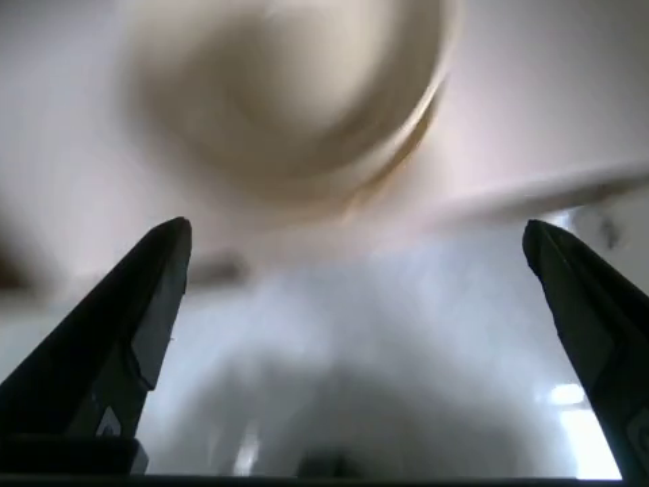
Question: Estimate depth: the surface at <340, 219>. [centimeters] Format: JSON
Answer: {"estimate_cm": 25.4}

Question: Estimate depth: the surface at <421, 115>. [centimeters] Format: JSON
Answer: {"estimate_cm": 24.1}

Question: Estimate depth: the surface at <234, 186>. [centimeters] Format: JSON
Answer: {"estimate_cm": 27.4}

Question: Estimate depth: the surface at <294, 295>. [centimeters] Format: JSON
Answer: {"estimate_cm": 70.4}

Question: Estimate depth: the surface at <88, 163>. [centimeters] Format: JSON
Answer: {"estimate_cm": 30.5}

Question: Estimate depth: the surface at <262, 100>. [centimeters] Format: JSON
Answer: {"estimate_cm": 27.3}

